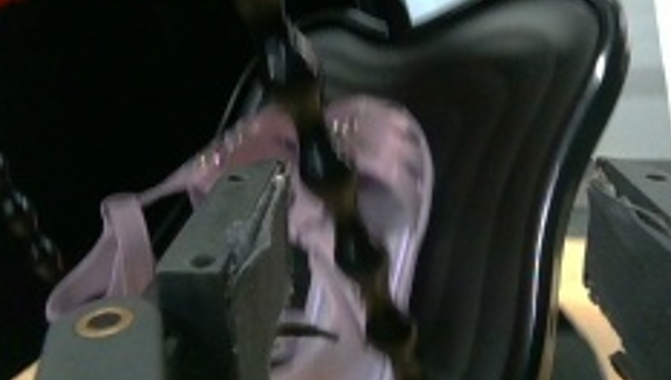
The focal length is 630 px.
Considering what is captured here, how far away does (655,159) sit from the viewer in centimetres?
165.2

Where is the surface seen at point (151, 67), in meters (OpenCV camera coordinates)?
(-0.373, -0.251, 1.303)

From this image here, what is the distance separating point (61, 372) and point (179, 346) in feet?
0.045

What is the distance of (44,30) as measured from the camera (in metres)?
1.160

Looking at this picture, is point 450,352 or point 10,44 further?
point 10,44

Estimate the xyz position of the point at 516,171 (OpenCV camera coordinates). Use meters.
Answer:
(0.085, -0.009, 0.288)

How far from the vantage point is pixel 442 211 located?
0.301 meters

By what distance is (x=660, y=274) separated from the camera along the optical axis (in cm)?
7.3

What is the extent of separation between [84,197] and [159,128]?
21.2 centimetres

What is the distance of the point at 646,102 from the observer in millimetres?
1582

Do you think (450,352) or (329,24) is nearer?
(450,352)

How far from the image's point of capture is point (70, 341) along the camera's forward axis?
0.067 metres

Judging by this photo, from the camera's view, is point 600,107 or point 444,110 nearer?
point 600,107

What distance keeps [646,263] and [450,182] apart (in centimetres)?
23.4

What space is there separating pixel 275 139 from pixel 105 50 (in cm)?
101.0

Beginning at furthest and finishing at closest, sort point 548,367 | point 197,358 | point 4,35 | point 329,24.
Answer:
point 4,35
point 329,24
point 548,367
point 197,358

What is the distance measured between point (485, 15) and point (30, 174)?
975 millimetres

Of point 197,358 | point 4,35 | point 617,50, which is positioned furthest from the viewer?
point 4,35

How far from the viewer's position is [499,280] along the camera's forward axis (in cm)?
26.1

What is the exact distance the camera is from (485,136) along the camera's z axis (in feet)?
1.022

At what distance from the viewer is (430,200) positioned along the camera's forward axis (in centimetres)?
30.5

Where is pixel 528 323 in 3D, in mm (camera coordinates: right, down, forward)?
(75, 52, 241)

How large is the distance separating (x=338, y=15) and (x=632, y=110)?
55.75 inches
